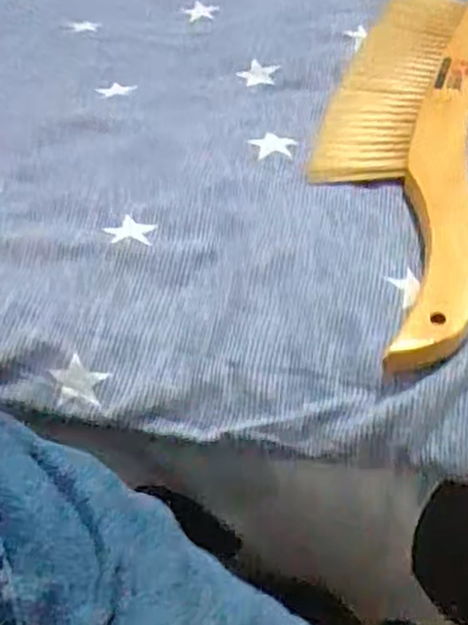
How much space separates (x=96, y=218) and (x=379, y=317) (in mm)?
194

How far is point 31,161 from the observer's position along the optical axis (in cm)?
49.2

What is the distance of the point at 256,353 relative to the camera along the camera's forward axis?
38.8cm

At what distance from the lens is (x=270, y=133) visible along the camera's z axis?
492 mm

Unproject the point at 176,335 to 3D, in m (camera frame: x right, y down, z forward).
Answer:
(-0.033, 0.013, 0.399)

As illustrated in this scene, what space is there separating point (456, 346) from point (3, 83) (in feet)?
1.455

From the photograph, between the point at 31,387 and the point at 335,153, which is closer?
the point at 31,387

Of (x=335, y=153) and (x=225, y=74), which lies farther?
(x=225, y=74)

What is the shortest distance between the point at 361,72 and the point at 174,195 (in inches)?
7.04

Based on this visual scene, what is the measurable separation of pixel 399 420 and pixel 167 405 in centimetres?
12.8

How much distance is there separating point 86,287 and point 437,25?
13.90 inches

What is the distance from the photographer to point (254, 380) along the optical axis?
0.384 metres

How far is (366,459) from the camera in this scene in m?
0.363

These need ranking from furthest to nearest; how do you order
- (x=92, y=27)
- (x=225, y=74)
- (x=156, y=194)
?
(x=92, y=27)
(x=225, y=74)
(x=156, y=194)

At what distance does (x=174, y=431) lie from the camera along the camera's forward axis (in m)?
0.387

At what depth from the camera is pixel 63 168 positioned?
479mm

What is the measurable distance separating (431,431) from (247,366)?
105 mm

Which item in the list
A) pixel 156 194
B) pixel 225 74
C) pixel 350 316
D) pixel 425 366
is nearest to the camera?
pixel 425 366

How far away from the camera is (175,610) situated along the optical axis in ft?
0.908

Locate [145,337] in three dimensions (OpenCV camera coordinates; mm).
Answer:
(-52, 15, 401)

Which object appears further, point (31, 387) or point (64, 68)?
point (64, 68)

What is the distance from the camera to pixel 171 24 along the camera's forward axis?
2.106ft

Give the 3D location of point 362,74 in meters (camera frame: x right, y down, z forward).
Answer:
(0.095, -0.176, 0.510)
